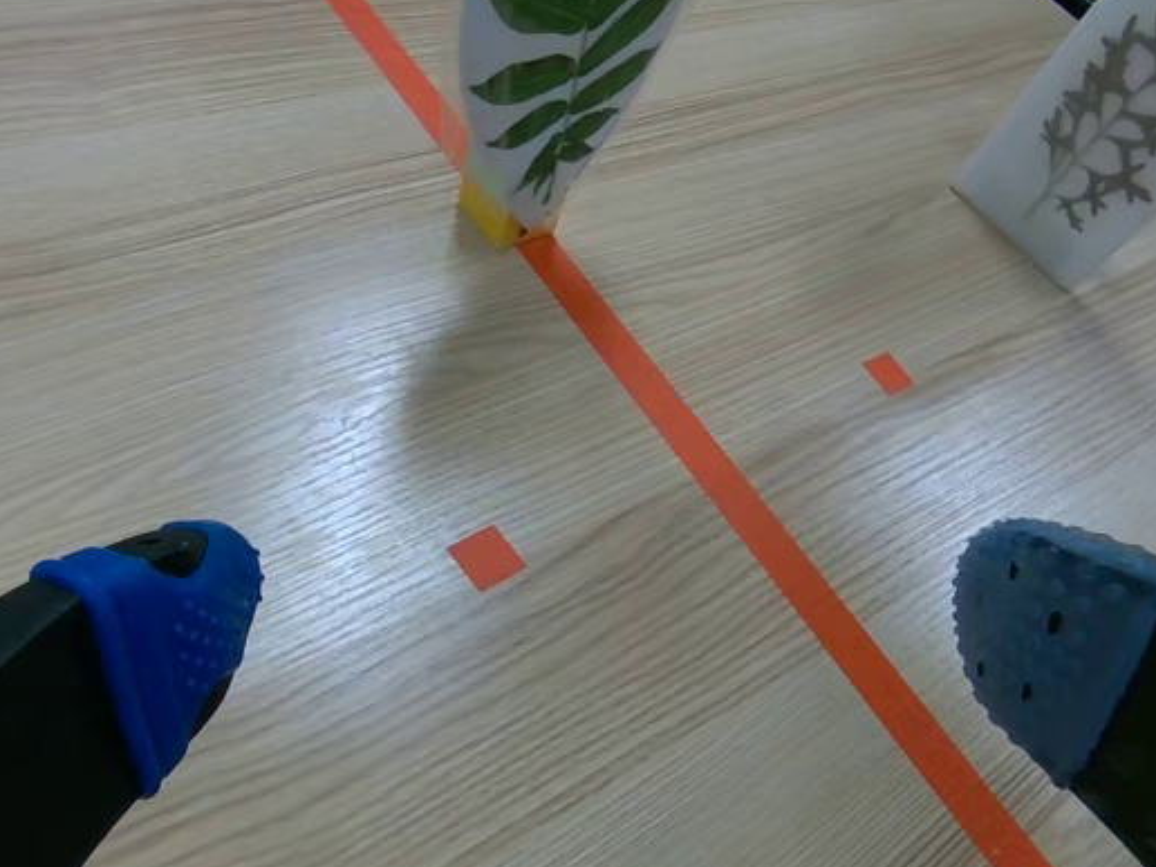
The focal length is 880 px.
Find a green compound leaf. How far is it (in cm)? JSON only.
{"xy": [547, 3], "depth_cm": 26.3}
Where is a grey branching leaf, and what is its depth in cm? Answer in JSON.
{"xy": [1145, 68], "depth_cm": 38.8}
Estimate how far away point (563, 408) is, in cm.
34.1
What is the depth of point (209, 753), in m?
0.253
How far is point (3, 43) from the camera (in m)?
0.374
